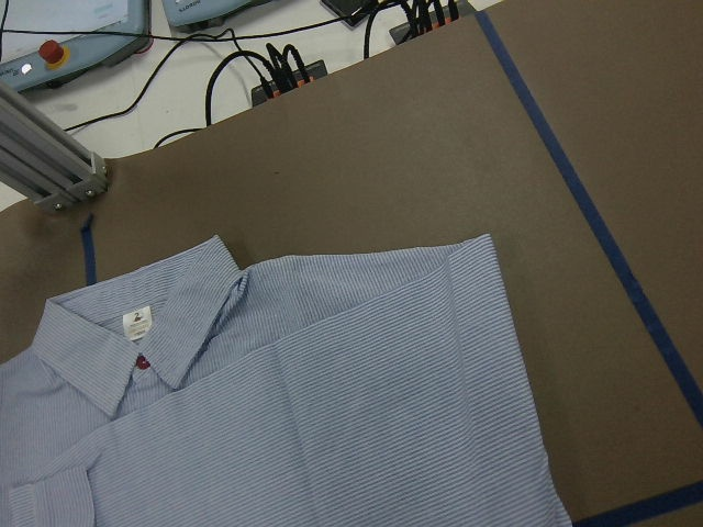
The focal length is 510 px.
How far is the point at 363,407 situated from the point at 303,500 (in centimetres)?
7.1

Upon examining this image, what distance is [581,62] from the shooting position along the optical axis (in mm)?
411

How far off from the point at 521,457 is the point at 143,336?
0.295m

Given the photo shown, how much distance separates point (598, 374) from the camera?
12.80 inches

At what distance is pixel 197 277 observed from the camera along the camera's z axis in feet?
1.339

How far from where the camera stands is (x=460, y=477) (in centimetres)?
31.8

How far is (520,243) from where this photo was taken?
1.210 ft

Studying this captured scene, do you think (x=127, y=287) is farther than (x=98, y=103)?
No

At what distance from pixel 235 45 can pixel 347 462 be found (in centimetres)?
54.5

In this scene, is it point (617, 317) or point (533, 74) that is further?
point (533, 74)

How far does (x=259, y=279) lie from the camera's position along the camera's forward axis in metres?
0.403

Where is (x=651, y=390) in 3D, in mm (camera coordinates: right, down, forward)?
(186, 80, 315)

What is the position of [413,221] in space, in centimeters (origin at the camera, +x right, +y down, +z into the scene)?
(4.7, -3.2, 39.6)

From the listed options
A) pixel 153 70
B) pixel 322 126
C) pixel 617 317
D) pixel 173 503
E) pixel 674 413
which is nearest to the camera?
pixel 674 413

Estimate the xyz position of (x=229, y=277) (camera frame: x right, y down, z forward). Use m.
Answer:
(-0.098, 0.012, 0.401)

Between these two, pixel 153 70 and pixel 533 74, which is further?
pixel 153 70

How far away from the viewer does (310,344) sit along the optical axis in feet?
1.227

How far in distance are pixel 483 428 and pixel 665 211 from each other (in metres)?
0.197

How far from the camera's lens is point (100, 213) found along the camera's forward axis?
1.550ft

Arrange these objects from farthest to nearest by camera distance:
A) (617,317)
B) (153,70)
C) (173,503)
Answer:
1. (153,70)
2. (173,503)
3. (617,317)

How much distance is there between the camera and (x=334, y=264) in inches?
15.65

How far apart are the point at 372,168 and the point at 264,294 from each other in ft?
0.449

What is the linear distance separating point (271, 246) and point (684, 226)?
0.302 m
